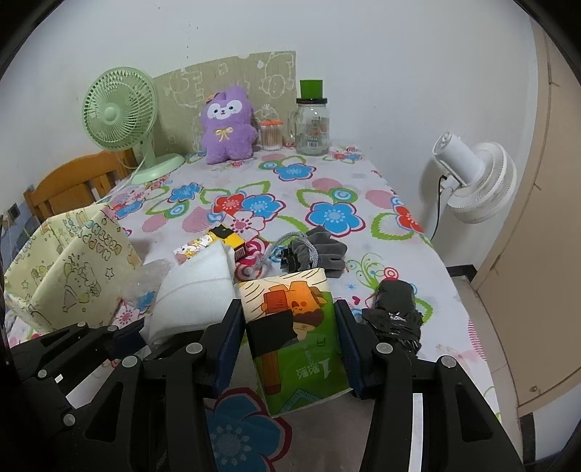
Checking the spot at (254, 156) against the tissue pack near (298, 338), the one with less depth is the tissue pack near (298, 338).
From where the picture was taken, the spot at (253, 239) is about 27.6 cm away.
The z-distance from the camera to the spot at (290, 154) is 51.2 cm.
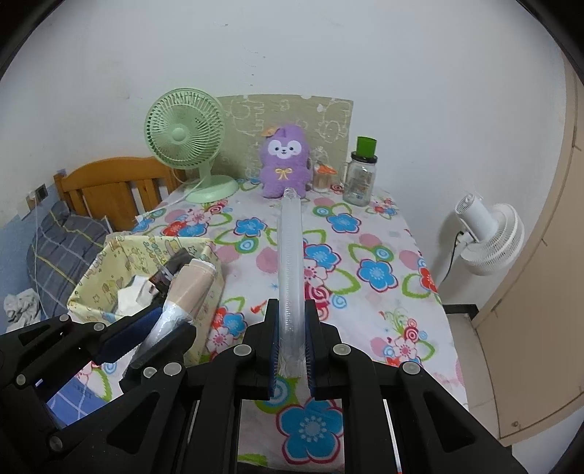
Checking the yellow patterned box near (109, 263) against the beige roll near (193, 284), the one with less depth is the beige roll.
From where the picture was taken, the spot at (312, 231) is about 49.4 cm away.
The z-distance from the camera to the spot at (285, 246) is 12.1 cm.
